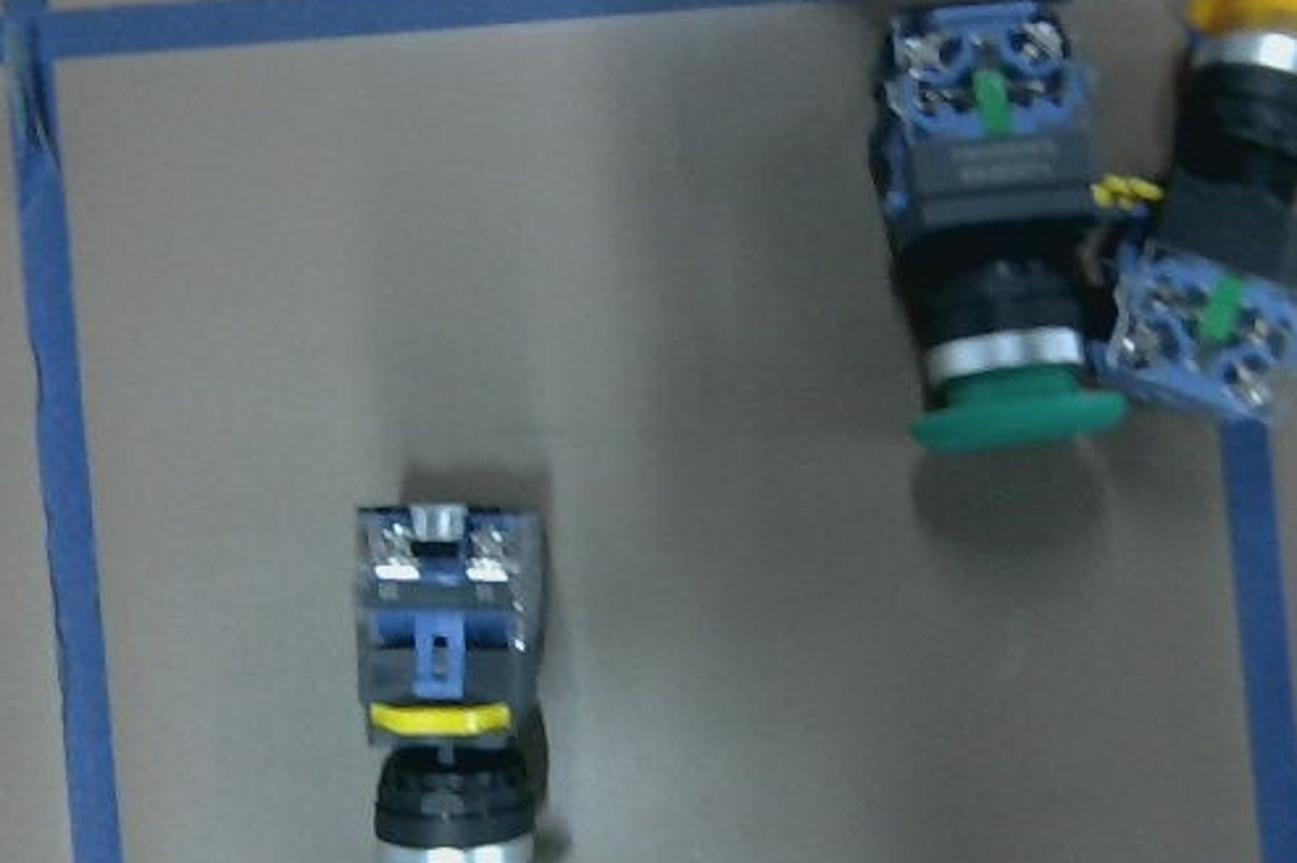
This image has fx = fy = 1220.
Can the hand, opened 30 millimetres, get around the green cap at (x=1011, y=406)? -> yes
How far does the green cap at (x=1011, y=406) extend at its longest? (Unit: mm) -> I'd say 37 millimetres.
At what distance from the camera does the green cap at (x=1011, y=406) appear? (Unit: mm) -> Its depth is about 224 millimetres.
